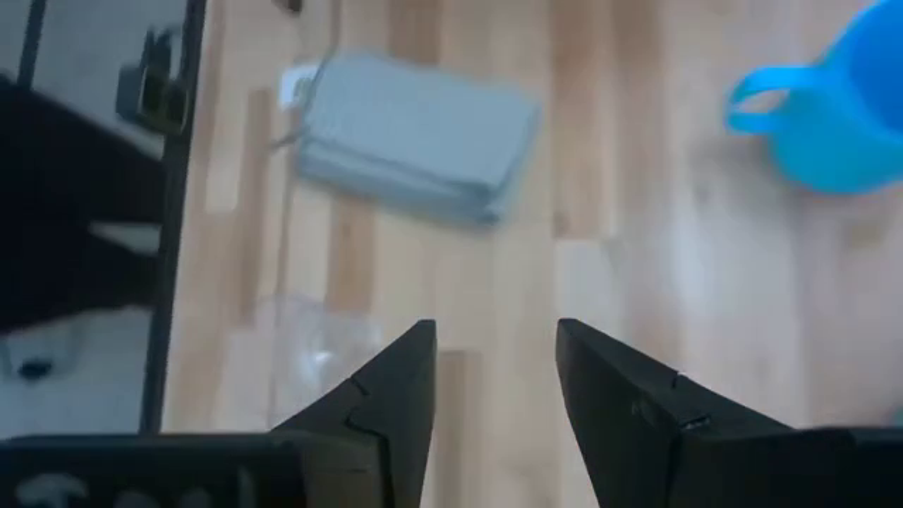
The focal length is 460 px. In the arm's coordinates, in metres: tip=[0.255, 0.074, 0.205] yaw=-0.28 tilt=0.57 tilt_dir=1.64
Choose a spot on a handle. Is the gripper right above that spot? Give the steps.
Handle: pixel (769, 78)
Where the gripper would land: (535, 336)
Gap right in the image ≈ 0.131 m
Gap up in the image ≈ 0.137 m
Image right, in the arm's axes = (cos(yaw), sin(yaw)) = (cos(-0.28), sin(-0.28)) = (0.961, -0.276)
Image up, in the arm's axes = (-sin(yaw), cos(yaw)) = (0.276, 0.961)
Move = gap right × image right + gap up × image up = 0.131 × (0.961, -0.276) + 0.137 × (0.276, 0.961) = (0.164, 0.096) m
Target = tip + move = (0.255, 0.074) + (0.164, 0.096) = (0.419, 0.170) m
Length of the move = √(0.164² + 0.096²) = 0.190 m
Lined up (within 0.02 m)? 0.190 ≥ 0.02, so no
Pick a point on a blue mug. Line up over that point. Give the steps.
Blue mug: pixel (833, 127)
Where the gripper would land: (535, 336)
Gap right in the image ≈ 0.160 m
Gap up in the image ≈ 0.109 m
Image right, in the arm's axes = (cos(yaw), sin(yaw)) = (cos(-0.28), sin(-0.28)) = (0.961, -0.276)
Image up, in the arm's axes = (-sin(yaw), cos(yaw)) = (0.276, 0.961)
Move = gap right × image right + gap up × image up = 0.160 × (0.961, -0.276) + 0.109 × (0.276, 0.961) = (0.184, 0.061) m
Target = tip + move = (0.255, 0.074) + (0.184, 0.061) = (0.439, 0.135) m
Length of the move = √(0.184² + 0.061²) = 0.194 m
Already lined up (within 0.02 m)? 0.194 ≥ 0.02, so no
